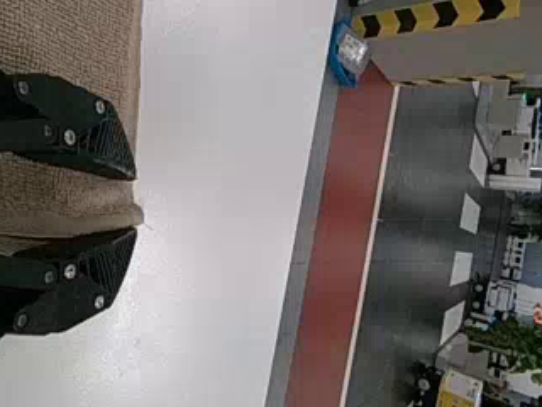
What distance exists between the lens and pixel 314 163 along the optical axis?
1998mm

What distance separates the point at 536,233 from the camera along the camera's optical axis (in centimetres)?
1257.7

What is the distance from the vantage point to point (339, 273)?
247.2cm

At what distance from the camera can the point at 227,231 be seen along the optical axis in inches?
11.25

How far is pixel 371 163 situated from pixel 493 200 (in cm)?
764.5

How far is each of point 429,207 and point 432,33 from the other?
2647mm

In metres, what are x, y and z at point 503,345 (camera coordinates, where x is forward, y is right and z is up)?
(7.195, 4.506, -2.740)

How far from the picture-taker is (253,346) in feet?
1.088

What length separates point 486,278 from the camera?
31.221 ft

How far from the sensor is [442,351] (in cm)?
595.3

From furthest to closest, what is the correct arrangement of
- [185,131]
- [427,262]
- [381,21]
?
[427,262] > [381,21] > [185,131]

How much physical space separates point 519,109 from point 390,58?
4.691 meters

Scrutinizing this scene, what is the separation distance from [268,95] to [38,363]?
239mm

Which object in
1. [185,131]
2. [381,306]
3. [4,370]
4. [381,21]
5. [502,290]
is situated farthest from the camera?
[502,290]

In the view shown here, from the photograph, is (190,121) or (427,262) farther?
(427,262)

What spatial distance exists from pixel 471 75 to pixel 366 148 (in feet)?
2.530

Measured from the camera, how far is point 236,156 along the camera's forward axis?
28.2 cm

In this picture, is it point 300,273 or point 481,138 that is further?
point 481,138

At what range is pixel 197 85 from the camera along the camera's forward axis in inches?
9.56

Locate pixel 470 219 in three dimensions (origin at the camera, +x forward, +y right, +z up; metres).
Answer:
(6.490, 3.473, -0.280)

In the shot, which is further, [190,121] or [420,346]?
[420,346]

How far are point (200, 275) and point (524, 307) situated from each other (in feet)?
51.294

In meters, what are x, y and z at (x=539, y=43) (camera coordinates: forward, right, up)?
(1.863, 1.346, 0.804)
